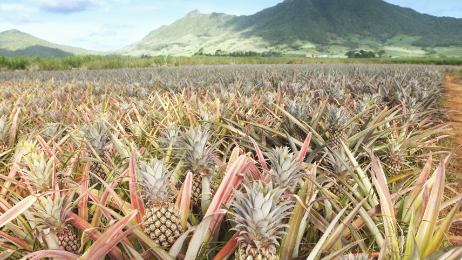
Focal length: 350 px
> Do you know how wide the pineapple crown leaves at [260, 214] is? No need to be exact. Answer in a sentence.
It measures about 15 centimetres.
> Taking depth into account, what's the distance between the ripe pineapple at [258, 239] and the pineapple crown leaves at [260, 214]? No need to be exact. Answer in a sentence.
They're about 6 centimetres apart.
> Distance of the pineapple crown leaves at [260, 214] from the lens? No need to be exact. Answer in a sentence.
I'd say 79 centimetres.
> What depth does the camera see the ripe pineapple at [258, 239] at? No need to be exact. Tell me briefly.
Roughly 82 centimetres.
